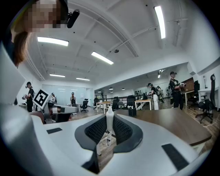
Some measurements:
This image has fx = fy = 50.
Query: Distance between point (121, 76) and point (93, 92) please
In feet, please. Digits only.
Result: 12.5
Query: Compute the depth of point (146, 46) in camera coordinates. In feet, please. Digits only.
Result: 6.6
Query: Range to point (121, 76) in feet? Digits only.
Result: 11.6
Query: How far away from the viewer does point (122, 60) sit in feet? Digits only.
Result: 11.0
Query: Seen from the camera, which is farther off, point (95, 58) or point (93, 92)?
Result: point (93, 92)
Query: What's the length of the vector from point (91, 96) to point (146, 46) in feet? Digits only.
Result: 21.0
Query: Estimate the camera's range to point (138, 79). In feet, please. Digits only.
Result: 16.3
Query: Please tell me the depth of point (91, 96) as seen from the camera. In feet, please. Digits only.
Result: 19.0
